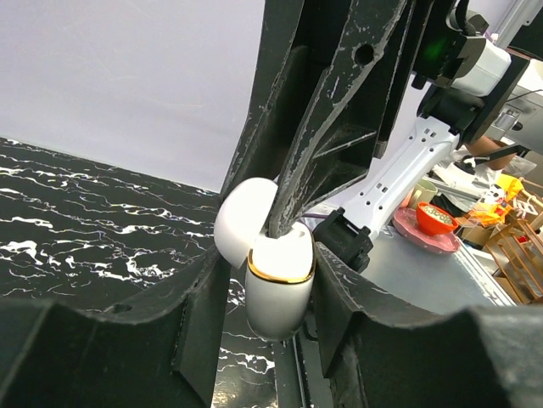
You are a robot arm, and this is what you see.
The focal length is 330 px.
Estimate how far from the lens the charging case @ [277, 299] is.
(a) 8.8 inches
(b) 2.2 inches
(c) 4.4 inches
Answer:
c
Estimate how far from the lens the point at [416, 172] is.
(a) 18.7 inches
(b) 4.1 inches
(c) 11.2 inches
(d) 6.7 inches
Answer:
a
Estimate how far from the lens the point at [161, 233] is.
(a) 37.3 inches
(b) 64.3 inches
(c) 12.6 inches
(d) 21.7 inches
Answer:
d
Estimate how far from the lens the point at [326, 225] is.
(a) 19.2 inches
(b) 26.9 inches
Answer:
a
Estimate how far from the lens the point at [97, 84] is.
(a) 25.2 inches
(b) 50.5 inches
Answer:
a
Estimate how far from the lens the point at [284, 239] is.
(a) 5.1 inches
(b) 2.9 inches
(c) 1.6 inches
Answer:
a
